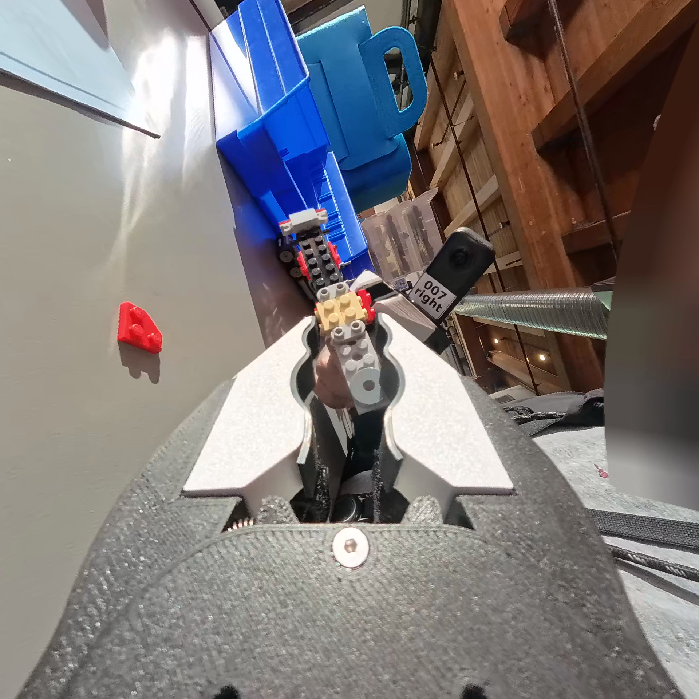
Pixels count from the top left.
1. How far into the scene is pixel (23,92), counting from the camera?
Around 10.6 cm.
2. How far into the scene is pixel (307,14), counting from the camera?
Around 385.5 cm.
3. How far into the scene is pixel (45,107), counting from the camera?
Around 11.2 cm.
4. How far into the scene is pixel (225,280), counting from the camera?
Around 20.0 cm.
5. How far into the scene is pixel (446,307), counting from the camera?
Around 28.8 cm.
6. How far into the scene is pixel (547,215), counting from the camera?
Around 347.8 cm.
